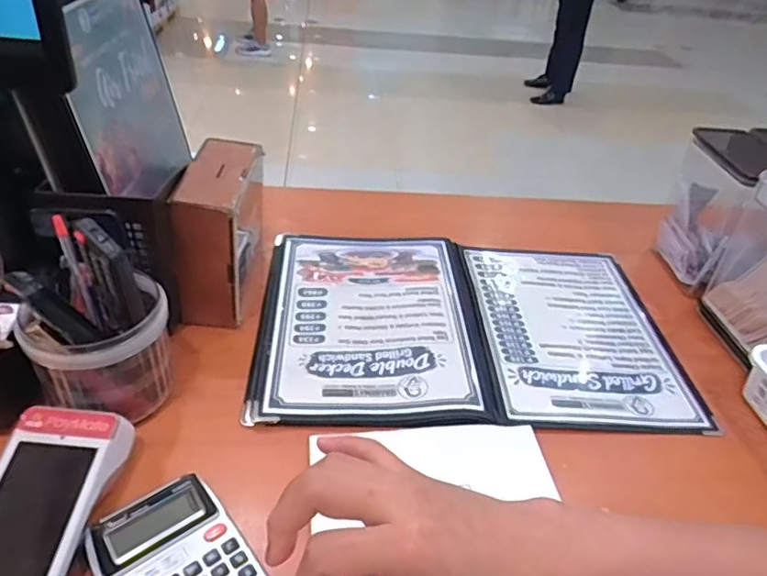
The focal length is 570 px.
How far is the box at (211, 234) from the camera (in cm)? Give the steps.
Endpoints: (218, 138), (214, 327)
True span ≈ 21.3 cm
Apparent span = √((218 - 214)² + (327 - 138)²) = 189 px
Depth = focal length × true span / apparent span = 570 × 21.3 / 189 = 64.2 cm
